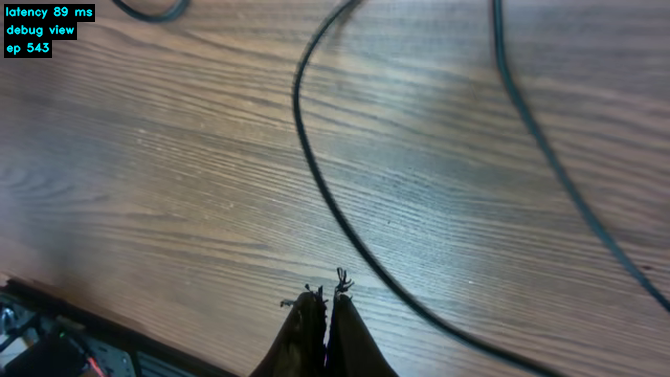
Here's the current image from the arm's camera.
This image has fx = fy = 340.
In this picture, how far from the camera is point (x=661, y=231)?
It's roughly 18.6 cm from the lens.
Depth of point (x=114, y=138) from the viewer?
Approximately 30.1 cm.
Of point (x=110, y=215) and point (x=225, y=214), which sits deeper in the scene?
Point (x=110, y=215), by depth.
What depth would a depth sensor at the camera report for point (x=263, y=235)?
28.8 cm or so.
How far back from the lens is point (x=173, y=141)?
About 27.9 cm from the camera.
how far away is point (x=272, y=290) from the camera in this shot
I'd say 31.4 cm.
